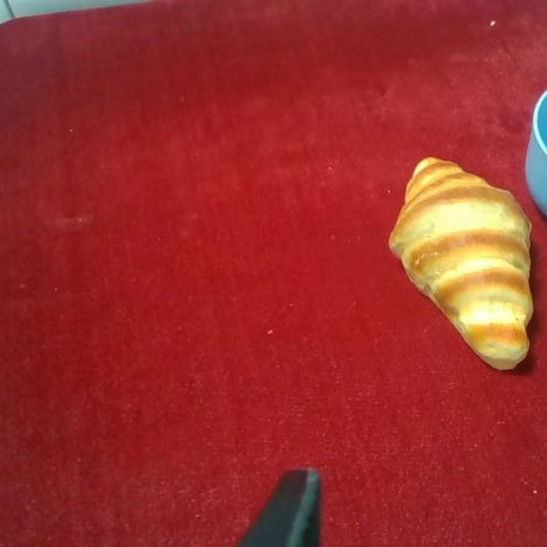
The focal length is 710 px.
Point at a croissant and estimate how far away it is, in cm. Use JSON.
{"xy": [461, 232], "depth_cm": 38.1}
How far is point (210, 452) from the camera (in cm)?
35.2
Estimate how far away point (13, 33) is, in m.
0.533
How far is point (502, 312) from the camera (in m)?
0.372
